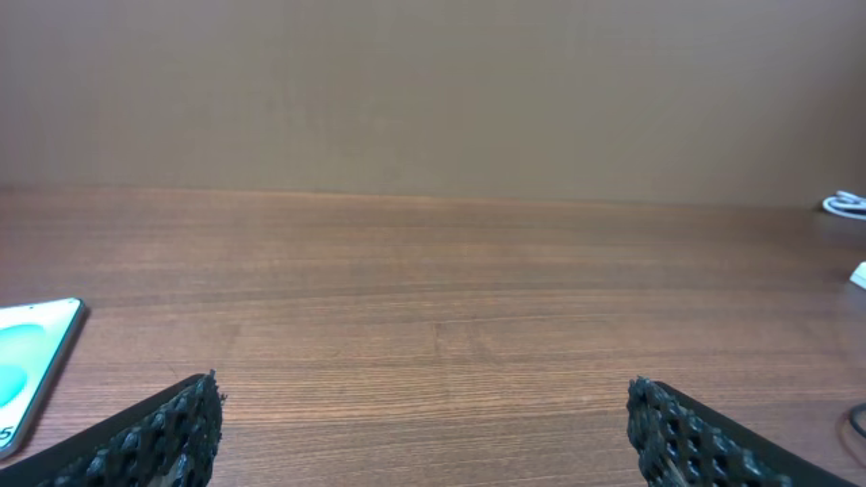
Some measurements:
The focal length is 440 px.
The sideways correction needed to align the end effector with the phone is 30 centimetres left.
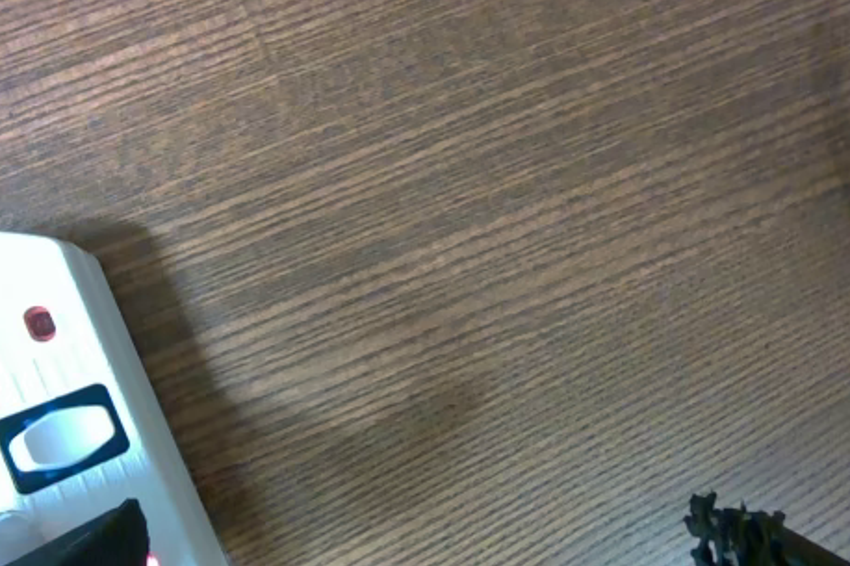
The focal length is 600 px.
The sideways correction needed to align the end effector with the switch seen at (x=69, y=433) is 7 centimetres left.
